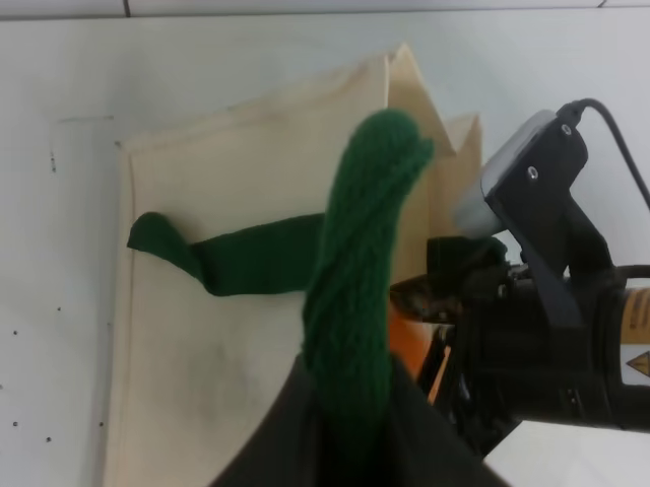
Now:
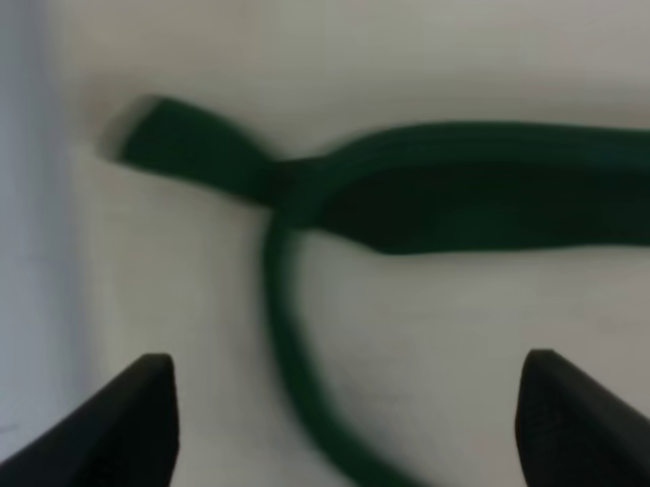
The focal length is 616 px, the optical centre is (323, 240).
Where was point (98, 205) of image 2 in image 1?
[105, 277]
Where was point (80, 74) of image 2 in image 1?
[107, 200]
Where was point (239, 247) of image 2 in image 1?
[192, 307]
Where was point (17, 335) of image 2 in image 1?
[38, 358]
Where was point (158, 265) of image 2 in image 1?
[139, 316]
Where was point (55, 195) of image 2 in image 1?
[79, 269]
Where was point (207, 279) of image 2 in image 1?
[169, 326]
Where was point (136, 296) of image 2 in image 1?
[122, 336]
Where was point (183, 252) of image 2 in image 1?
[156, 308]
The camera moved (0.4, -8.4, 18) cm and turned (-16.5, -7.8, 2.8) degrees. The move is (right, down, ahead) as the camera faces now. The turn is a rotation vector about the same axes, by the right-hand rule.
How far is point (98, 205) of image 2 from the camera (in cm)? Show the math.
Match in image 1: (105, 277)
Lens distortion: small
Corrected for the turn = (105, 277) rotated by (16.5, 7.8, -2.8) degrees = (190, 107)
Shift in y = 107 − 205 = -98 px
Pixels from centre = 107 − 240 = -133 px
Depth = (focal length × move down − pixels from centre × move ahead) ÷ shift = (616 × (-8.4) − (-133) × 18) ÷ (-98) = (-5174.4 − (-2394)) ÷ (-98) = -2780.4 ÷ (-98) = 28.4 cm
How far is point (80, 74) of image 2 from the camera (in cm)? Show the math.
Match in image 1: (107, 200)
Lens distortion: small
Corrected for the turn = (107, 200) rotated by (16.5, 7.8, -2.8) degrees = (182, 27)
Shift in x = 182 − 80 = 102 px
Pixels from centre = 182 − 323 = -141 px
Depth = (focal length × move right − pixels from centre × move ahead) ÷ shift = (616 × 0.4 − (-141) × 18) ÷ 102 = (246.4 − (-2538)) ÷ 102 = 2784.4 ÷ 102 = 27.3 cm
